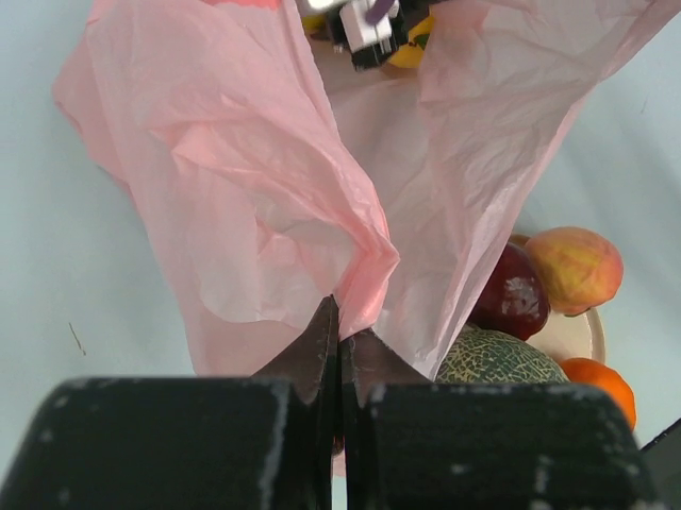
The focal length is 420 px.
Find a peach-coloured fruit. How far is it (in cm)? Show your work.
Position in the image: (580, 268)
Endpoints: (561, 227), (597, 305)
Size in pixels = sqrt((597 - 561)^2 + (305 - 227)^2) = 86 px
Physical size ≈ 6.8 cm
Depth = focal length * physical size / size in pixels = 420 * 6.8 / 86 = 33.2 cm
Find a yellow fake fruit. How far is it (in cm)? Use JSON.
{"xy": [408, 58], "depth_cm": 36.5}
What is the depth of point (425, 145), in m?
0.366
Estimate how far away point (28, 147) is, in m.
0.299
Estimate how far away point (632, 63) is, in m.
0.467
